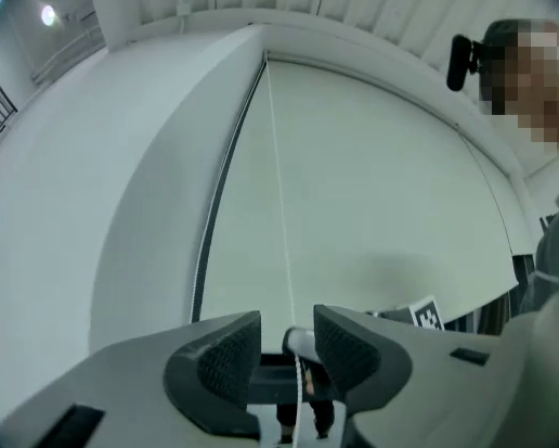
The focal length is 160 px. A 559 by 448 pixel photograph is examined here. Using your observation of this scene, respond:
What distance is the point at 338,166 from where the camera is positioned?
1.402 feet

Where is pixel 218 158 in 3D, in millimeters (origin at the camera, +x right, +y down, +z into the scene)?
(-157, -168, 394)

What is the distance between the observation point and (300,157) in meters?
0.425

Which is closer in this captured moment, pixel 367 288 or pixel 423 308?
pixel 423 308

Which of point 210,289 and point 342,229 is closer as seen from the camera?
point 210,289

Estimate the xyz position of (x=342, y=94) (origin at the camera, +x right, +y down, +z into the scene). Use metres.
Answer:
(0.298, -0.624, 0.642)

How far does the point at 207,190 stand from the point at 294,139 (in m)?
0.288

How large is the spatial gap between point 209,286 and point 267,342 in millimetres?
145

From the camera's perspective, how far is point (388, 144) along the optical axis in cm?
51.6

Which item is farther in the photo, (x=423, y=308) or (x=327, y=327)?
(x=423, y=308)

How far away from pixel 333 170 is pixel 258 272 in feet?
1.058

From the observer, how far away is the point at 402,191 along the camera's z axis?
0.423 metres

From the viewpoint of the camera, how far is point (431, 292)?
304mm

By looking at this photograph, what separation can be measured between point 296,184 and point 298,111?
0.344 metres

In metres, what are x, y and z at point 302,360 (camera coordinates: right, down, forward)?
(0.022, 0.132, 0.129)

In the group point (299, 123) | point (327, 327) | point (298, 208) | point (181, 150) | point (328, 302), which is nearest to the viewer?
point (327, 327)

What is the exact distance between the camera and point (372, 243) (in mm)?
344

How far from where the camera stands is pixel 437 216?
406mm

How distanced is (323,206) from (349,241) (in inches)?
3.88

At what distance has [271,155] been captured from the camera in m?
0.419

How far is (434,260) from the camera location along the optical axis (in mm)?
341

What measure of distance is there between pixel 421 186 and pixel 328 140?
1.188ft

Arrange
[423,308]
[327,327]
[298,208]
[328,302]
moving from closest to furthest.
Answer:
[327,327] → [423,308] → [328,302] → [298,208]
